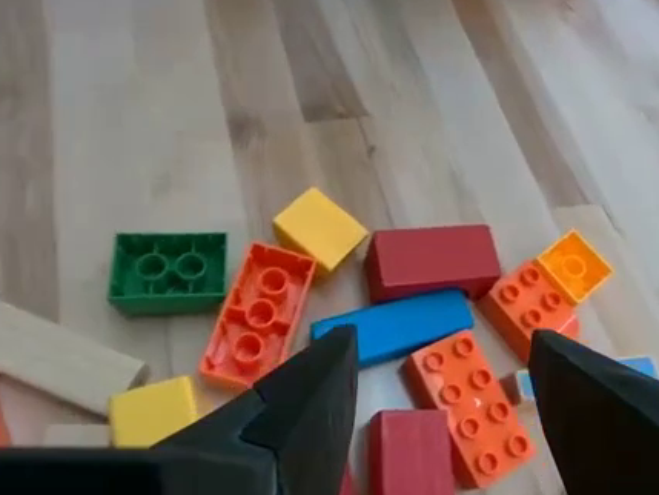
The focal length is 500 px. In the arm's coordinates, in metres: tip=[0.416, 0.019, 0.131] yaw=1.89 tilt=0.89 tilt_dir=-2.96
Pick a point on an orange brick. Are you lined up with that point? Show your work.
Orange brick: at (453, 385)
Going straight down, the gripper lands at: (385, 436)
Gap right in the picture ≈ 0.031 m
Gap up in the picture ≈ 0.024 m
Picture right, in the arm's axes = (cos(yaw), sin(yaw)) = (cos(1.89), sin(1.89)) = (-0.314, 0.949)
Picture up, in the arm's axes = (-sin(yaw), cos(yaw)) = (-0.949, -0.314)
Move = gap right × picture right + gap up × picture up = 0.031 × (-0.314, 0.949) + 0.024 × (-0.949, -0.314) = (-0.033, 0.022) m
Target = tip + move = (0.416, 0.019) + (-0.033, 0.022) = (0.383, 0.041) m
Length of the move = √((-0.033)² + 0.022²) = 0.040 m
Lined up (within 0.02 m)? 0.040 ≥ 0.02, so no
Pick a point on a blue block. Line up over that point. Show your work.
Blue block: at (403, 323)
Going straight down, the gripper lands at: (385, 436)
Gap right in the picture ≈ 0.008 m
Gap up in the picture ≈ 0.054 m
Picture right, in the arm's axes = (cos(yaw), sin(yaw)) = (cos(1.89), sin(1.89)) = (-0.314, 0.949)
Picture up, in the arm's axes = (-sin(yaw), cos(yaw)) = (-0.949, -0.314)
Move = gap right × picture right + gap up × picture up = 0.008 × (-0.314, 0.949) + 0.054 × (-0.949, -0.314) = (-0.054, -0.009) m
Target = tip + move = (0.416, 0.019) + (-0.054, -0.009) = (0.362, 0.010) m
Length of the move = √((-0.054)² + (-0.009)²) = 0.055 m
Lined up before the move (within 0.02 m)? 0.055 ≥ 0.02, so no
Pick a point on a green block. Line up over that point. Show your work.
Green block: at (168, 266)
Going straight down, the gripper lands at: (385, 436)
Gap right in the picture ≈ -0.099 m
Gap up in the picture ≈ 0.070 m
Picture right, in the arm's axes = (cos(yaw), sin(yaw)) = (cos(1.89), sin(1.89)) = (-0.314, 0.949)
Picture up, in the arm's axes = (-sin(yaw), cos(yaw)) = (-0.949, -0.314)
Move = gap right × picture right + gap up × picture up = -0.099 × (-0.314, 0.949) + 0.070 × (-0.949, -0.314) = (-0.035, -0.116) m
Target = tip + move = (0.416, 0.019) + (-0.035, -0.116) = (0.381, -0.097) m
Length of the move = √((-0.035)² + (-0.116)²) = 0.121 m
Lined up before the move (within 0.02 m)? 0.121 ≥ 0.02, so no
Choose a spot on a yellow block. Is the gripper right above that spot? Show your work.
Yellow block: at (318, 229)
Going straight down, the gripper lands at: (385, 436)
Gap right in the picture ≈ -0.035 m
Gap up in the picture ≈ 0.096 m
Picture right, in the arm's axes = (cos(yaw), sin(yaw)) = (cos(1.89), sin(1.89)) = (-0.314, 0.949)
Picture up, in the arm's axes = (-sin(yaw), cos(yaw)) = (-0.949, -0.314)
Move = gap right × picture right + gap up × picture up = -0.035 × (-0.314, 0.949) + 0.096 × (-0.949, -0.314) = (-0.080, -0.063) m
Target = tip + move = (0.416, 0.019) + (-0.080, -0.063) = (0.336, -0.044) m
Length of the move = √((-0.080)² + (-0.063)²) = 0.102 m
Lined up (within 0.02 m)? 0.102 ≥ 0.02, so no
